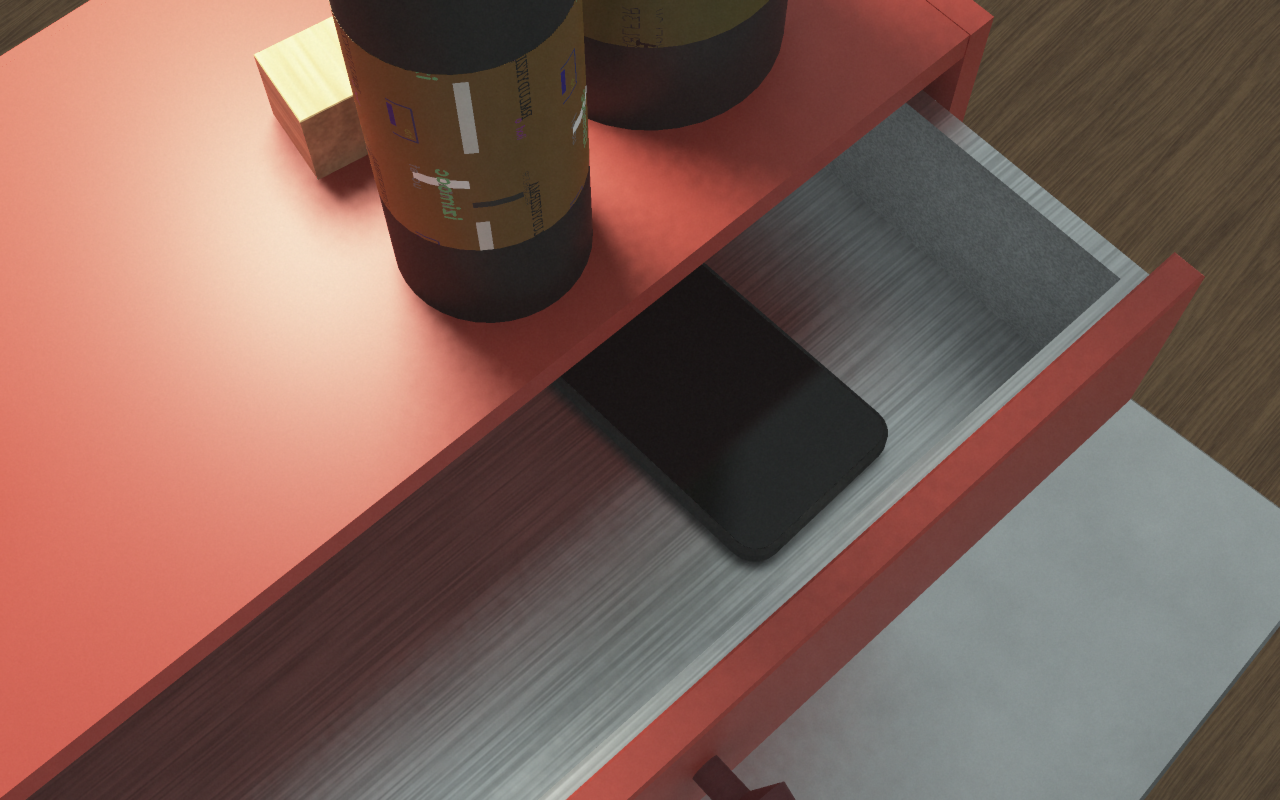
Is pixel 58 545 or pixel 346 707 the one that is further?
pixel 346 707

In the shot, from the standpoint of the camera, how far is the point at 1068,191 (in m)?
2.016

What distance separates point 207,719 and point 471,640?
8.8 cm

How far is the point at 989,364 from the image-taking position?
571 millimetres

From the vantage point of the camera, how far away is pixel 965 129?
0.534 m

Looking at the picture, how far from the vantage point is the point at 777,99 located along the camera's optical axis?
504mm

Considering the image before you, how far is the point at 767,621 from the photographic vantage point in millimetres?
440

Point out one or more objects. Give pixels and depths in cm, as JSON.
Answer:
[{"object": "cube", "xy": [314, 97], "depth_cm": 46.7}]

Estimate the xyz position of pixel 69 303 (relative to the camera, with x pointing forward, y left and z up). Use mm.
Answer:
(470, 168, 28)

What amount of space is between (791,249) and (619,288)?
138 millimetres

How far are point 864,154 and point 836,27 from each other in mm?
74

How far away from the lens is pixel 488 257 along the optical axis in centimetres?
43.5

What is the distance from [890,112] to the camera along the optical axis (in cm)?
51.3

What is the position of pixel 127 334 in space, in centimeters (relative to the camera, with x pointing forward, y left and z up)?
(46.5, 14.9, 1.9)

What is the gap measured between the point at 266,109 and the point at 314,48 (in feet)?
0.118

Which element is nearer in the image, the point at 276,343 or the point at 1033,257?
the point at 276,343

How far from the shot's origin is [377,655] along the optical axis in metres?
0.523

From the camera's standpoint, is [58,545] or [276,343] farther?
[276,343]
